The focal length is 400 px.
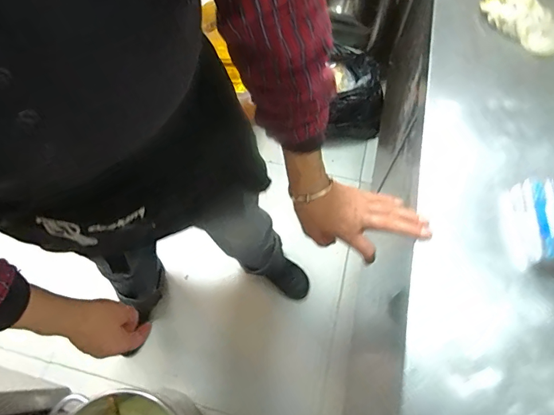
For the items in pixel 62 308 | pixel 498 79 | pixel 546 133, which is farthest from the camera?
pixel 498 79

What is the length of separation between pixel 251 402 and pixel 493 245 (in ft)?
3.097

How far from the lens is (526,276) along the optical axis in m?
0.488

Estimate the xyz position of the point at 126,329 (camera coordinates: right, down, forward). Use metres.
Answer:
(-0.203, 0.163, 0.560)

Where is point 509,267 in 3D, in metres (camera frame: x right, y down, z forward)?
(0.294, 0.072, 0.504)

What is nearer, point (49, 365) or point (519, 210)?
point (519, 210)

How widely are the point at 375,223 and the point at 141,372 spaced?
1047 millimetres

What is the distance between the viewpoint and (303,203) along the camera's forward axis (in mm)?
514

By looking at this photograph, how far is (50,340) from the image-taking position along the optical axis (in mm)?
1313

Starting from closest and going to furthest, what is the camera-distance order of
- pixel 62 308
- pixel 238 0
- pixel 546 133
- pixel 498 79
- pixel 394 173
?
pixel 238 0, pixel 62 308, pixel 546 133, pixel 498 79, pixel 394 173

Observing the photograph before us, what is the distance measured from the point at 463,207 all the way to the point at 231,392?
3.135 ft

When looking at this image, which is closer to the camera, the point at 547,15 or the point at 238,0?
the point at 238,0

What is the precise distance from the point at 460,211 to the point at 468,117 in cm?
15.2

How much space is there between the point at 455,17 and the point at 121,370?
1.298m

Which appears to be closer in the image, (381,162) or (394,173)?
(394,173)

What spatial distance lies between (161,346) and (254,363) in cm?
29.9

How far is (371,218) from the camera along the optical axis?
1.682ft

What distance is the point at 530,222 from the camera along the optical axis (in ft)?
1.622

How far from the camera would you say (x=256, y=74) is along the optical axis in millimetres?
389

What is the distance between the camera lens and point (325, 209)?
1.709 feet

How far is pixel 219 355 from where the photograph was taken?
130.0 cm

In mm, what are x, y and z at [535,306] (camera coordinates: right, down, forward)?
(303, 112, 469)

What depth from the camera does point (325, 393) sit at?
120.8cm
